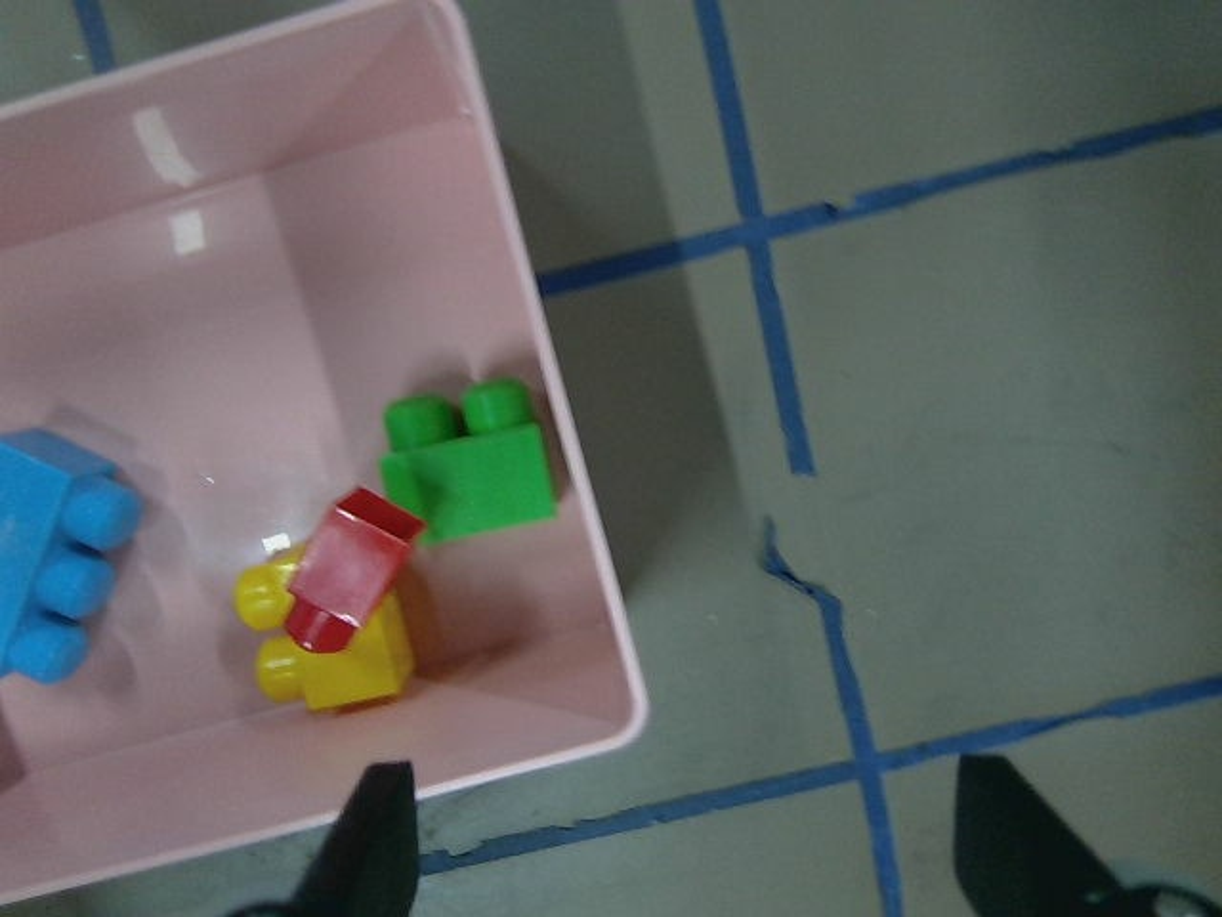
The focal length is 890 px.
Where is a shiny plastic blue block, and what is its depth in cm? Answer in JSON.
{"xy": [65, 511], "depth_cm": 34.7}
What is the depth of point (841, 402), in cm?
37.0
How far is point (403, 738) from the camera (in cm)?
32.7
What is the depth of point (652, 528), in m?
0.377
